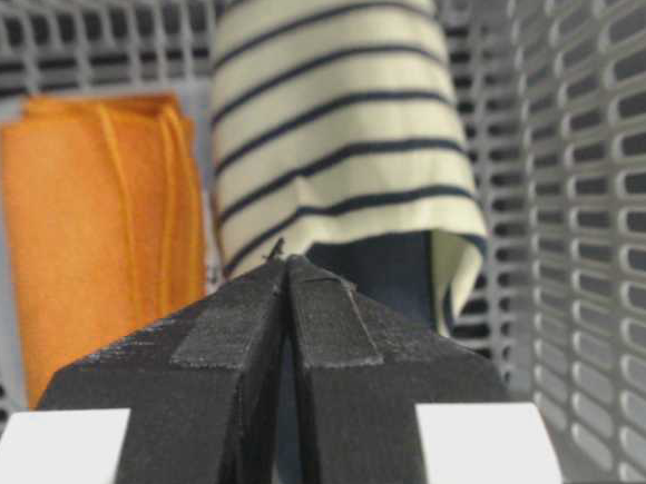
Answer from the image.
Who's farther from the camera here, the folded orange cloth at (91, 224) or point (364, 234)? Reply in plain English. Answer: Measured from the camera, the farther of the folded orange cloth at (91, 224) and point (364, 234) is the folded orange cloth at (91, 224).
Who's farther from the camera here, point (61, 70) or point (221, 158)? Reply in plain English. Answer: Measured from the camera, the farther of point (61, 70) and point (221, 158) is point (61, 70).
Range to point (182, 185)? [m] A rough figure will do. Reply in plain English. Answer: The photo places point (182, 185) at a depth of 0.30 metres.
